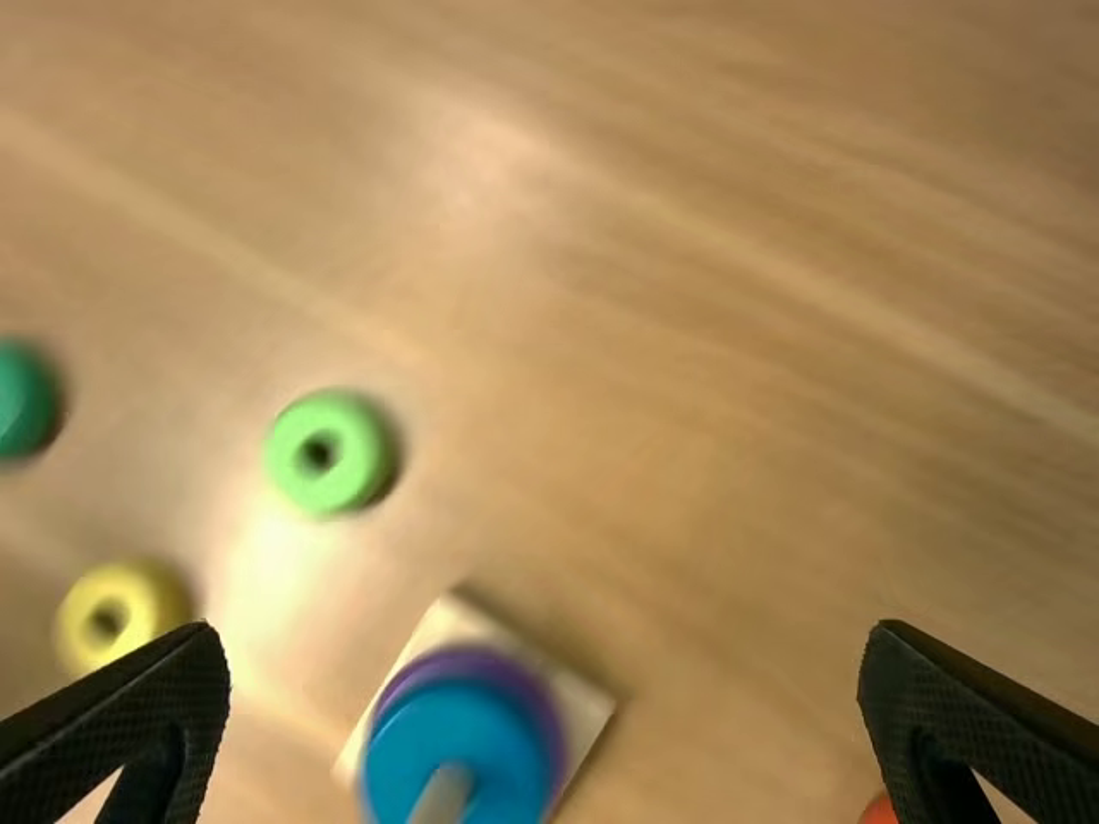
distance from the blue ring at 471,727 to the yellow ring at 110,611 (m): 0.18
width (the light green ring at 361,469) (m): 0.05
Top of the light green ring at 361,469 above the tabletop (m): 0.02
